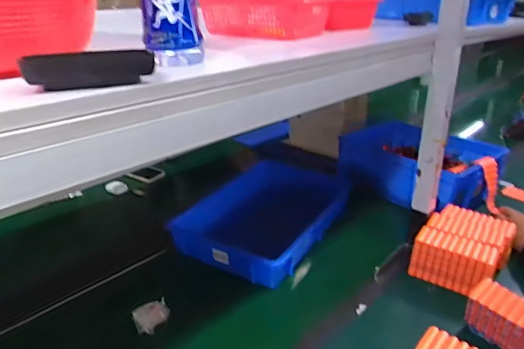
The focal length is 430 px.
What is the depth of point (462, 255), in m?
0.94
